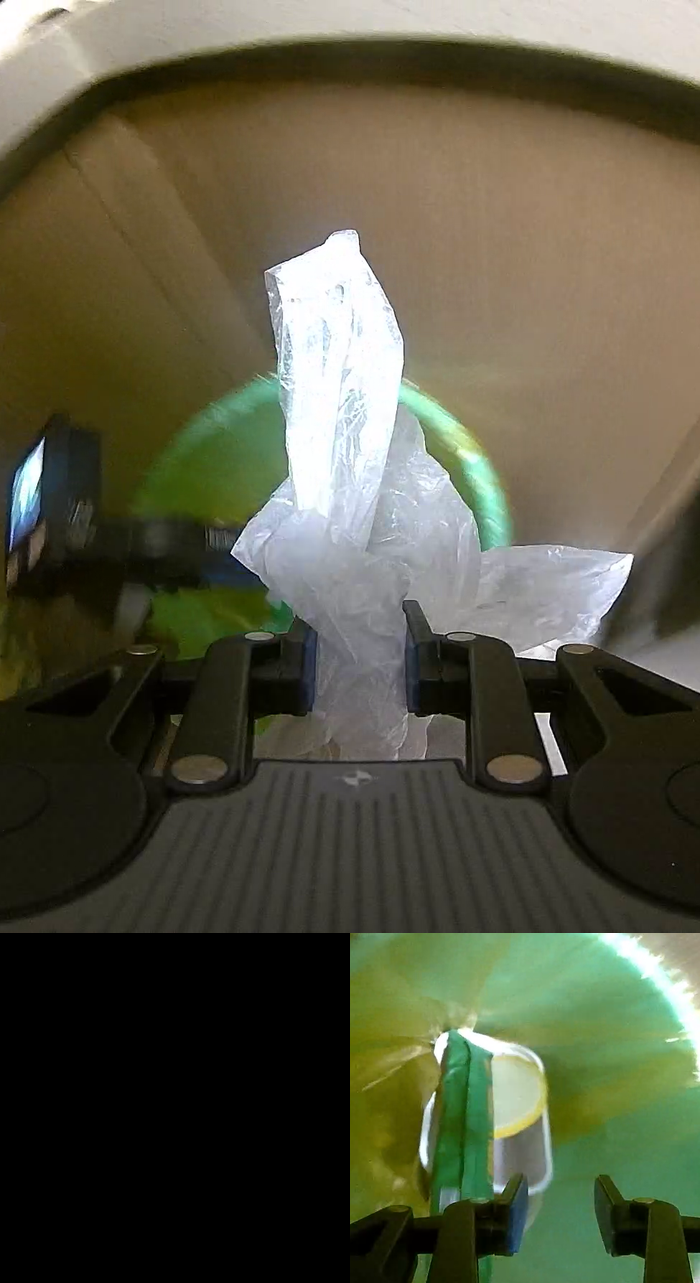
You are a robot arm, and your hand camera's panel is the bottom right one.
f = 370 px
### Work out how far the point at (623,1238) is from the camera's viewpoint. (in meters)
0.096 meters

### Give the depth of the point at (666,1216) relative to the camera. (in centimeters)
9.0 centimeters

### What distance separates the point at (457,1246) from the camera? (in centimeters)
8.1 centimeters

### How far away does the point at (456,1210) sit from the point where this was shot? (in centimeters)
9.6 centimeters

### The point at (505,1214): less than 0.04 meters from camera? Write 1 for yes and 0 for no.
0

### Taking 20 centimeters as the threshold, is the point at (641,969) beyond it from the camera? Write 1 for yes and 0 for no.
1

